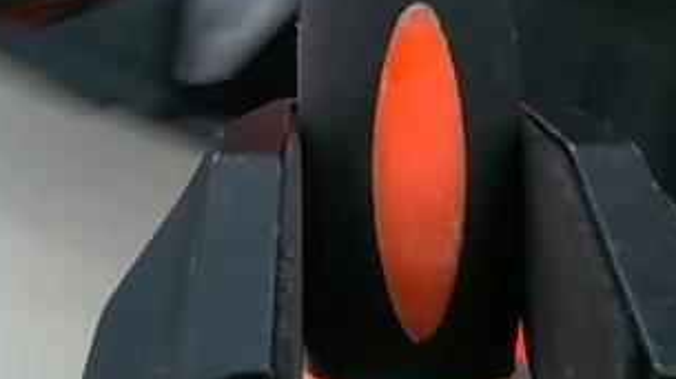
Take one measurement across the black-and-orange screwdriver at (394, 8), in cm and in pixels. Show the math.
Physical span ~ 2.0 cm
Edge pixels: (302, 10), (508, 6)
Span in pixels = sqrt((508 - 302)**2 + (10 - 6)**2) = 206 px
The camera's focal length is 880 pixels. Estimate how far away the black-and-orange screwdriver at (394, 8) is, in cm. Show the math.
Distance from the camera = focal length * physical span / span in pixels = 880 * 2.0 / 206 = 8.5 cm
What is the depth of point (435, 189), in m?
0.080
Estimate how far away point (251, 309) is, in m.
0.060
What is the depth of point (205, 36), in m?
0.196
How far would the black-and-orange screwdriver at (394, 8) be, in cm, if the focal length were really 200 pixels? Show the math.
Distance from the camera = focal length * physical span / span in pixels = 200 * 2.0 / 206 = 1.9 cm
